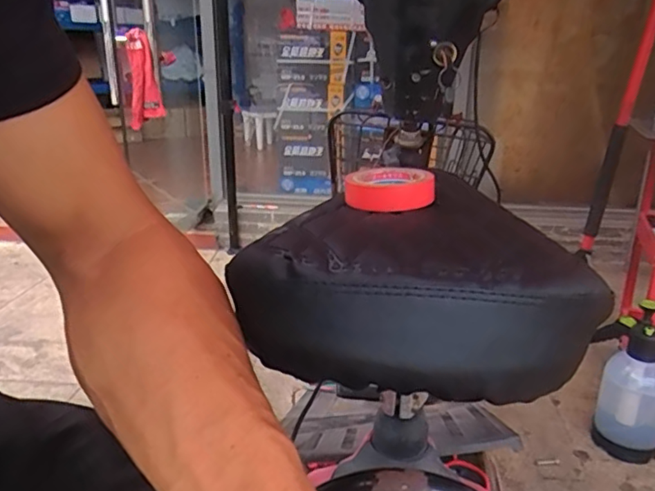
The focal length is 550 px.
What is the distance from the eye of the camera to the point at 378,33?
70.8cm

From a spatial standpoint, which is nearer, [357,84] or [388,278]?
[388,278]

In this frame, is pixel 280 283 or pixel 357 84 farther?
pixel 357 84

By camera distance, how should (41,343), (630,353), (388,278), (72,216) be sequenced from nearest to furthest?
(388,278) < (72,216) < (630,353) < (41,343)

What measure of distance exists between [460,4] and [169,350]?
1.959 feet

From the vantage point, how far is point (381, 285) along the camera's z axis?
253 millimetres

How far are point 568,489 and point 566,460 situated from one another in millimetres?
89

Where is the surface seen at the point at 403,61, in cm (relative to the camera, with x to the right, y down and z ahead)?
(9.9, -23.8, 71.2)

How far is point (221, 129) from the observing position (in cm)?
207.1

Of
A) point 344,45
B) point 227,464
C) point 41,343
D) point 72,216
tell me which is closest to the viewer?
point 227,464

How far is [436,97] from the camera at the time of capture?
0.737 meters

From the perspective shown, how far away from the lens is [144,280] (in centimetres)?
28.3

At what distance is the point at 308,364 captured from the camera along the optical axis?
0.936ft

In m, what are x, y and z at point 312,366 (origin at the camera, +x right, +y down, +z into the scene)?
(-0.007, 0.061, 0.282)

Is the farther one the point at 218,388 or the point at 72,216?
the point at 72,216

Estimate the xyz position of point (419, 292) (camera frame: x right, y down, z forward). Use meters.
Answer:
(0.042, 0.021, 0.249)

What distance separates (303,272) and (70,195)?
0.123 meters

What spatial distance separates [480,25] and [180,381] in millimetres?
620

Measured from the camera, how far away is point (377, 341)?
250mm

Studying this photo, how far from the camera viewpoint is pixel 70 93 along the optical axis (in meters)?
0.278

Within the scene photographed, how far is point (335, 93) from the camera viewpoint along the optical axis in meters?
1.972

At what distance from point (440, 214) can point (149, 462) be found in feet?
0.658
